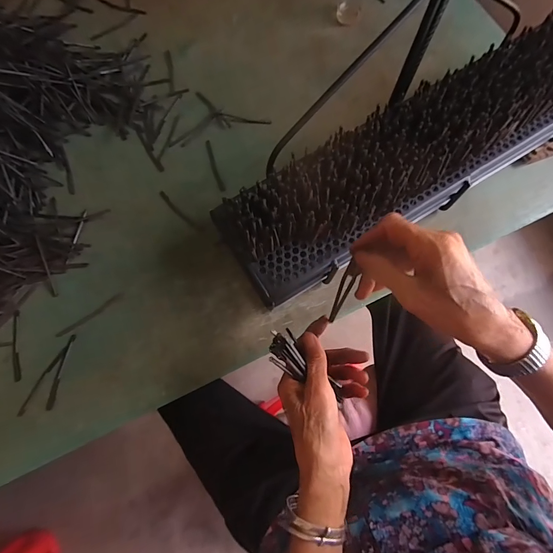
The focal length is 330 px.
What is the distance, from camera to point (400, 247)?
0.28 m

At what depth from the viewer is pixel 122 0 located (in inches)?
24.82

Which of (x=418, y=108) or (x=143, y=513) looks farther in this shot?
(x=143, y=513)

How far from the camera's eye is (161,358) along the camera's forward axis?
0.46 m

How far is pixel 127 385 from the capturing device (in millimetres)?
447

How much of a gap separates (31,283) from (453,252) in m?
0.54

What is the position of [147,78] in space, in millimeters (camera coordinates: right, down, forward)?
(-227, -347, 580)

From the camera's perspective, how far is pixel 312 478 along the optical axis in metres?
0.28

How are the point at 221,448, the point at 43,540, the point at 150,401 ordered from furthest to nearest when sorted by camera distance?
the point at 43,540 > the point at 221,448 > the point at 150,401

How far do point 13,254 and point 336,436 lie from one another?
50.5cm

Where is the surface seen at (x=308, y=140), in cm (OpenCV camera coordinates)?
(5.4, -23.0, 56.4)

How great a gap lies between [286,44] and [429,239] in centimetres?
53.7

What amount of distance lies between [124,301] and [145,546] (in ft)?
2.79

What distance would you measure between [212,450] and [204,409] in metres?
0.06

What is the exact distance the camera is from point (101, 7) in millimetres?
618

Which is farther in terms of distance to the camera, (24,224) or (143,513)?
(143,513)

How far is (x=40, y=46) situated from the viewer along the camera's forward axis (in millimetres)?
550

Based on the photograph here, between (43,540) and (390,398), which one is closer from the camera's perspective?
(390,398)

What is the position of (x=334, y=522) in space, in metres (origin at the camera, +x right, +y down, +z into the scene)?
(0.049, 0.211, 0.283)

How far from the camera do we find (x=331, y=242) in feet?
1.34

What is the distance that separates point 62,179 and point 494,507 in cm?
71.1

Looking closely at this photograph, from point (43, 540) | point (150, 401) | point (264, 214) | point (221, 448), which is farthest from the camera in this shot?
point (43, 540)

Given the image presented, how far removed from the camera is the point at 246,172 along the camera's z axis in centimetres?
52.8
